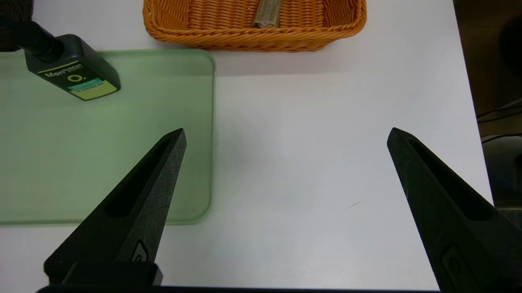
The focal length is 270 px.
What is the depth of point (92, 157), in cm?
39.2
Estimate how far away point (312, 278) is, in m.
0.355
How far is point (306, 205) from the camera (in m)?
0.378
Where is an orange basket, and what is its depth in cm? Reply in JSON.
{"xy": [205, 23], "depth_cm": 43.6}
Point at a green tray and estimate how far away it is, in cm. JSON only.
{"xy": [76, 141], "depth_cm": 39.8}
